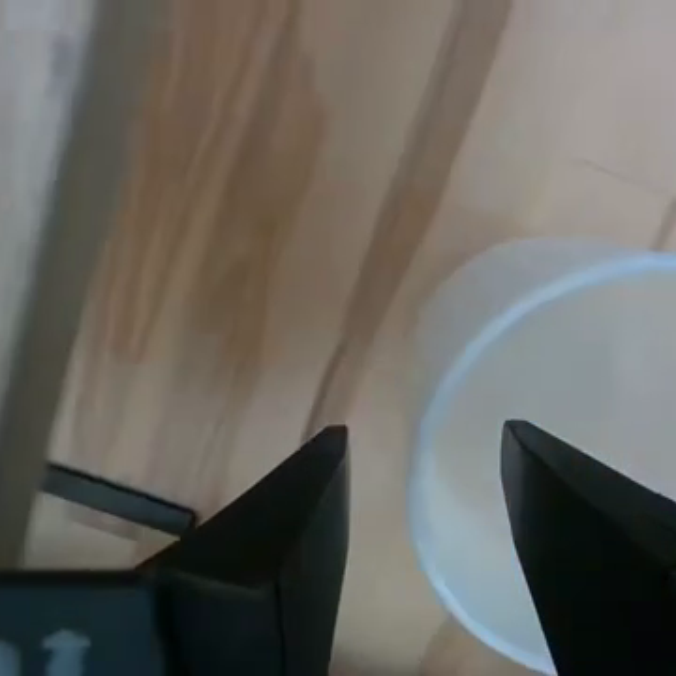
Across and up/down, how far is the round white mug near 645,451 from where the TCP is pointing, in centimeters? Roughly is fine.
right by 8 cm and down by 4 cm

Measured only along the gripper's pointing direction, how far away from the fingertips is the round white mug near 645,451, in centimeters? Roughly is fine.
around 8 cm

